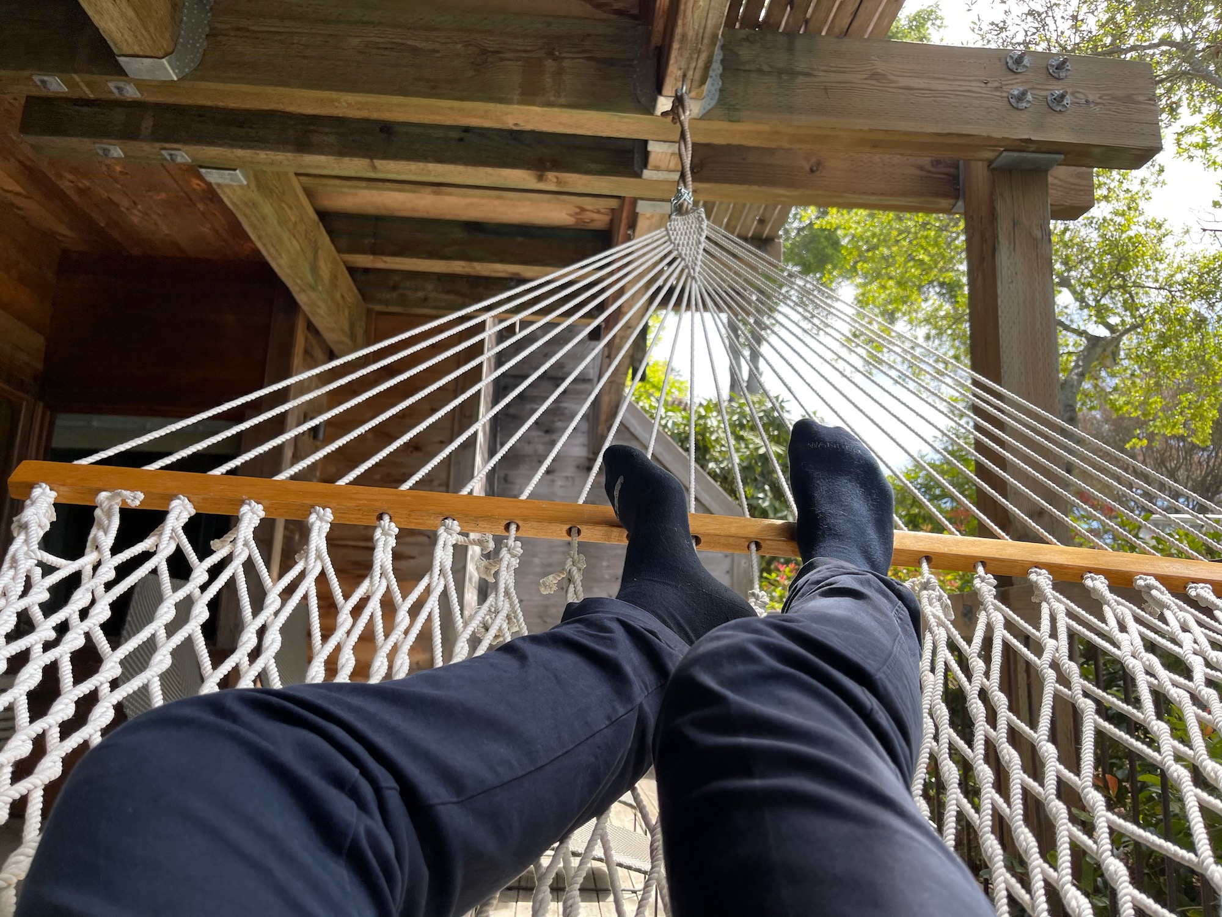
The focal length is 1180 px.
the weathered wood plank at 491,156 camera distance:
334.5 cm
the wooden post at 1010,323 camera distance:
295.9 cm
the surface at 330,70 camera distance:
284.7 cm
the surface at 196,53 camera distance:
284.7 cm
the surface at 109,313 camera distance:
450.7 cm
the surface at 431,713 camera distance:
161.1 cm
